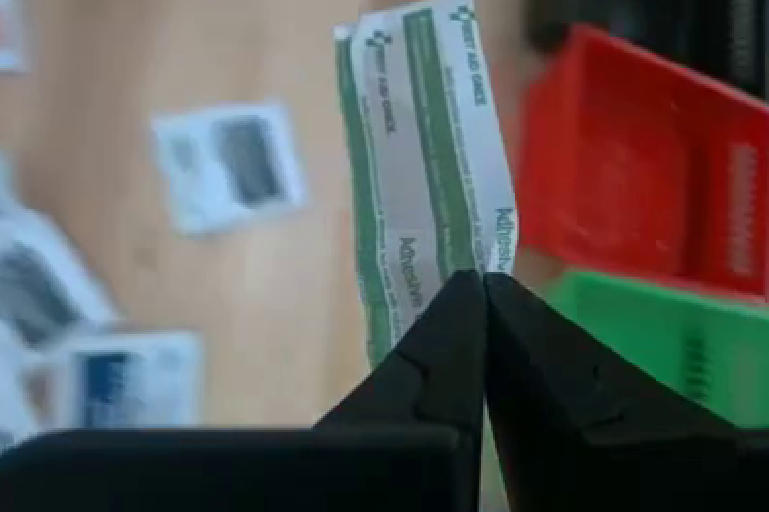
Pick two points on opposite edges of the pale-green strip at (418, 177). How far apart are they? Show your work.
Actual span ≈ 3.2 cm
Opposite edges: (355, 185), (506, 167)
Span in the image = √((506 − 355)² + (185 − 167)²) = 152 px
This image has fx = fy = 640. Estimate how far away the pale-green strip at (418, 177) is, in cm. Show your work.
Depth = focal length × actual span / span in the image = 640 × 3.2 / 152 = 13.5 cm
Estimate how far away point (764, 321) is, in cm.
33.9
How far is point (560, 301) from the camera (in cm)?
27.8
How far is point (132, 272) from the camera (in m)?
0.249
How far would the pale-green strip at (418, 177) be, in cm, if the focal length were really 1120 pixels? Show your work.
Depth = focal length × actual span / span in the image = 1120 × 3.2 / 152 = 23.6 cm
